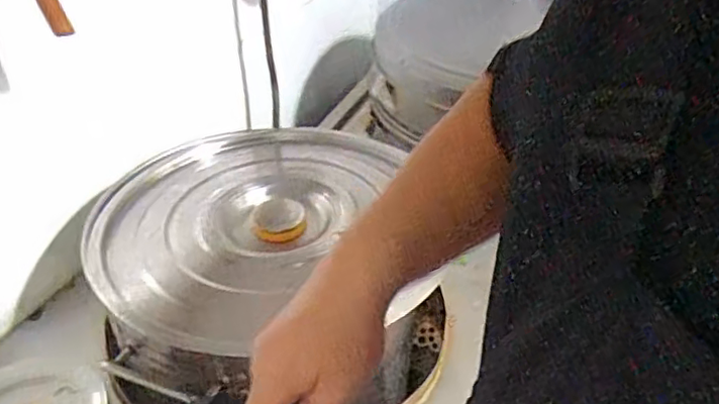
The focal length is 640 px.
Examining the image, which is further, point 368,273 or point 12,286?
point 12,286

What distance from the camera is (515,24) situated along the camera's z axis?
1111mm

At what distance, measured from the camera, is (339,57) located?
1577 millimetres

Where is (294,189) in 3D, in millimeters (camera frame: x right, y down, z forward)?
(-82, -16, 807)

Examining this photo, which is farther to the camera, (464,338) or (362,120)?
(362,120)

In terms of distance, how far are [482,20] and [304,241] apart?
0.609 m

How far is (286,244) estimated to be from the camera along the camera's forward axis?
0.723 m

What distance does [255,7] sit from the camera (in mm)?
1204

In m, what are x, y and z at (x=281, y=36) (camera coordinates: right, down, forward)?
(-0.169, -0.357, 1.378)

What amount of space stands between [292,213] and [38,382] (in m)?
0.349

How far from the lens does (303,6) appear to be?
4.443ft

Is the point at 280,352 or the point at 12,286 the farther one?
the point at 12,286

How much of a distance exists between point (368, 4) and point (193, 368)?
1.074 metres

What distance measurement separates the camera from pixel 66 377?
28.99 inches

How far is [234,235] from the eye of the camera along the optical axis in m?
0.733

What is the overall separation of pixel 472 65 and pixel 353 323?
771 millimetres

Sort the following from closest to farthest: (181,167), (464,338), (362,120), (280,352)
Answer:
(280,352) < (464,338) < (181,167) < (362,120)

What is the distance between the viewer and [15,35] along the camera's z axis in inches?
40.68

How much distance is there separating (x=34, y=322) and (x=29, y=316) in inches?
0.76

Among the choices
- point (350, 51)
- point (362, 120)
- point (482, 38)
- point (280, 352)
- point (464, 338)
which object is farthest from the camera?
point (350, 51)

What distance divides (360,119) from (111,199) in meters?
0.723

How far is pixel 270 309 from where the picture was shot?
63.0cm

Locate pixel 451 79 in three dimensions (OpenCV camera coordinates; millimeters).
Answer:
(157, -209, 1085)
